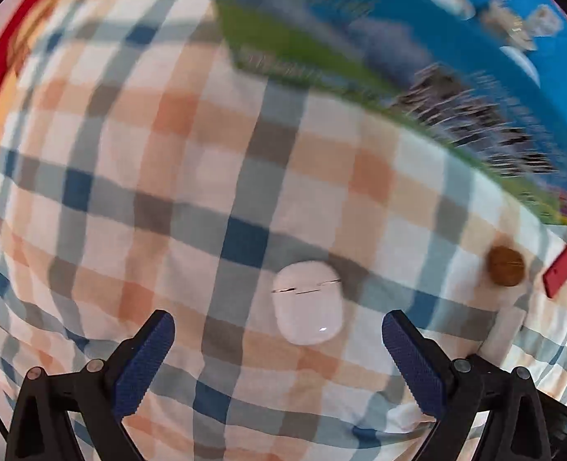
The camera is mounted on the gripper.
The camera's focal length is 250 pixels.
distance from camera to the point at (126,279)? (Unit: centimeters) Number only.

15

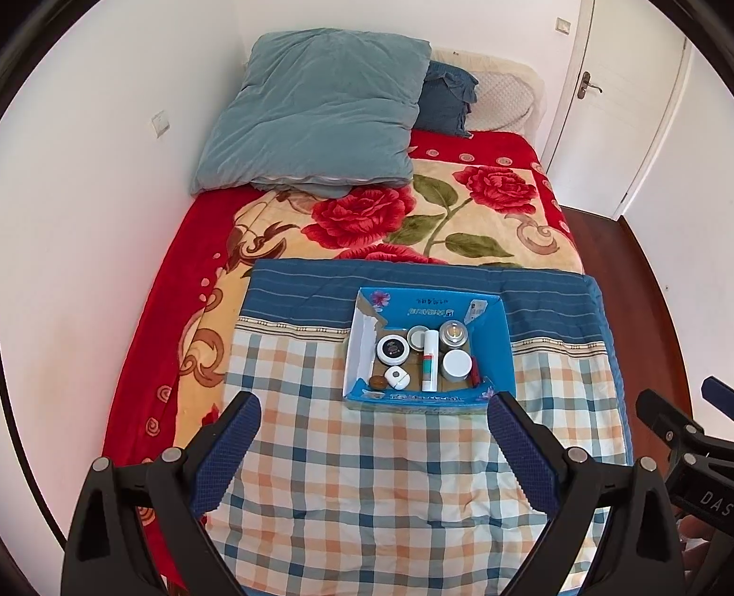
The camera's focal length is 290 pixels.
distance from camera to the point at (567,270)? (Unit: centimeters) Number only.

78

